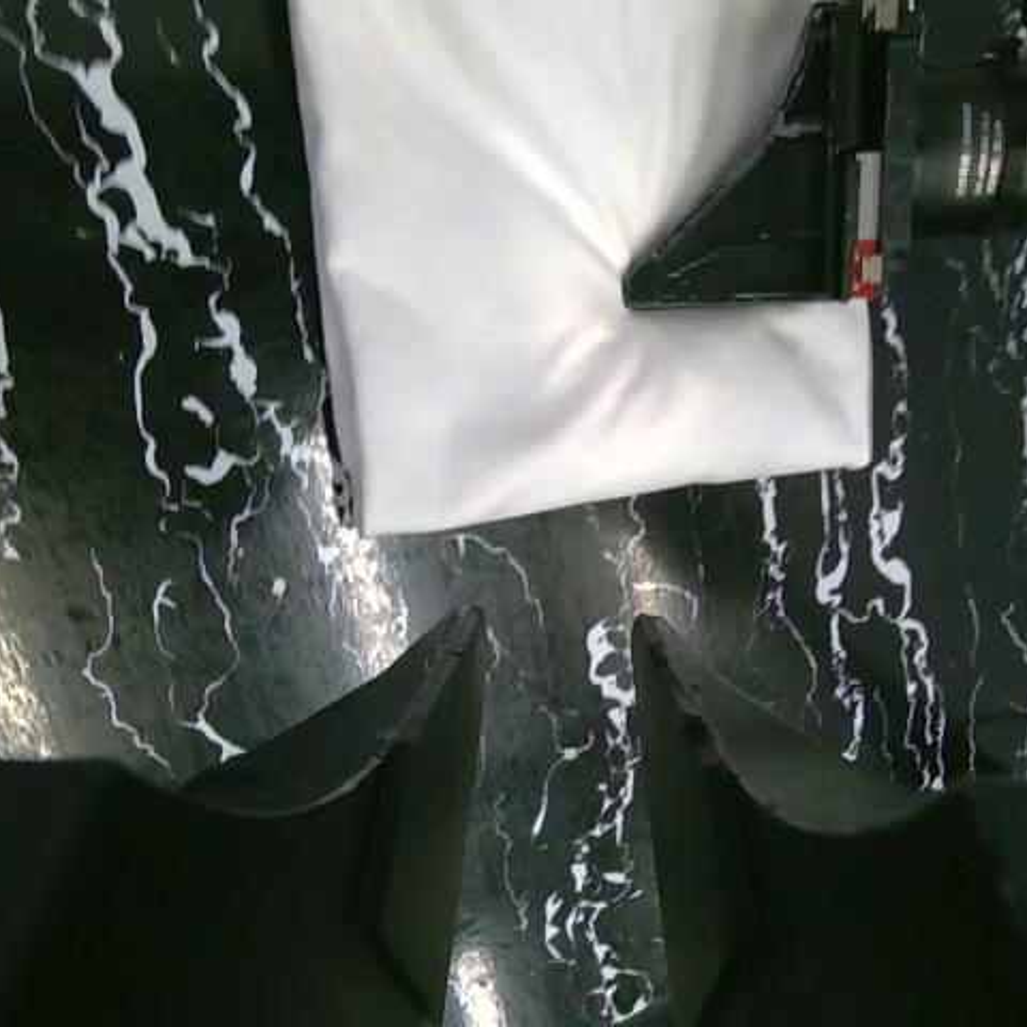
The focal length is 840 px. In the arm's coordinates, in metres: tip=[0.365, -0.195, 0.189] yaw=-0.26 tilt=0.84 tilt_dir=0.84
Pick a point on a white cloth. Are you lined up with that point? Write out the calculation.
White cloth: pixel (506, 148)
Spot straight below the gripper: (340, 511)
Error right in the picture ≈ 0.061 m
Error up in the picture ≈ 0.134 m
Picture right, in the arm's axes = (cos(yaw), sin(yaw)) = (cos(-0.26), sin(-0.26)) = (0.966, -0.257)
Picture up, in the arm's axes = (-sin(yaw), cos(yaw)) = (0.257, 0.966)
Move = error right × picture right + error up × picture up = 0.061 × (0.966, -0.257) + 0.134 × (0.257, 0.966) = (0.093, 0.114) m
New position = tip + move = (0.365, -0.195) + (0.093, 0.114) = (0.458, -0.081) m
Distance to move = √(0.093² + 0.114²) = 0.147 m
Lined up (within 0.02 m)? 0.147 ≥ 0.02, so no
